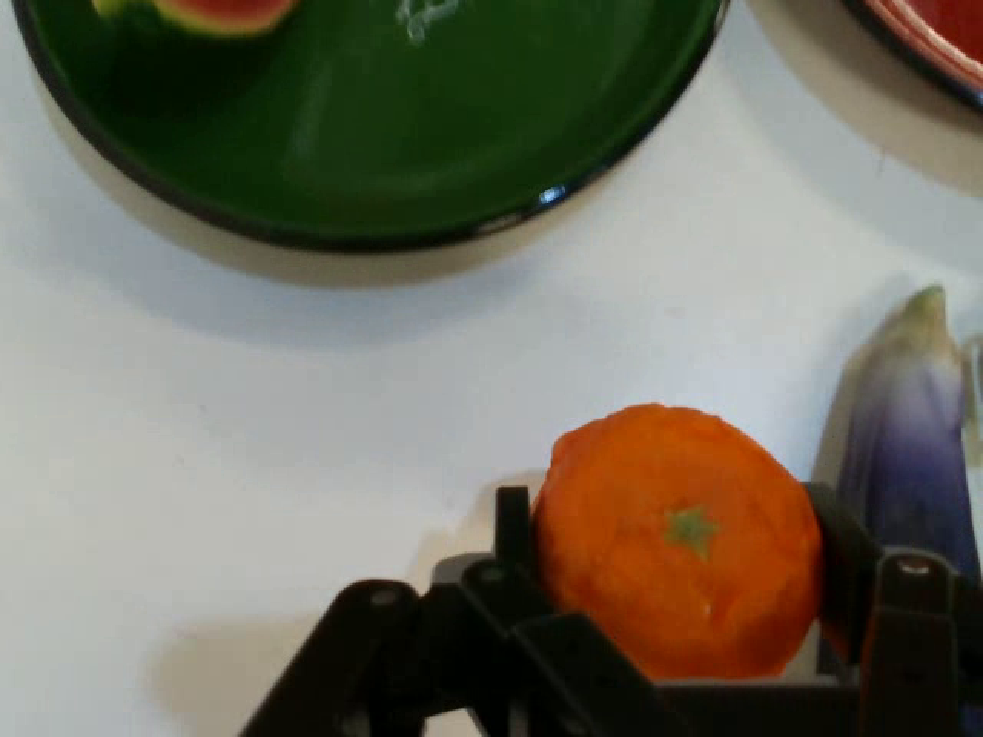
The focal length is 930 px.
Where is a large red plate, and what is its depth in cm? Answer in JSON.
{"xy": [940, 43], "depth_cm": 28.4}
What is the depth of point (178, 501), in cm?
27.9
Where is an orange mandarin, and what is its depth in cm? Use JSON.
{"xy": [679, 538], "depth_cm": 15.6}
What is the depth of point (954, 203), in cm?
29.7
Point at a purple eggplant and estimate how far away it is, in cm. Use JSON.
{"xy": [910, 446], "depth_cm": 25.4}
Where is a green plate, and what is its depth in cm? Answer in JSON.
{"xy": [463, 138], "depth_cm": 29.8}
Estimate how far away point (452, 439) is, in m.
0.28
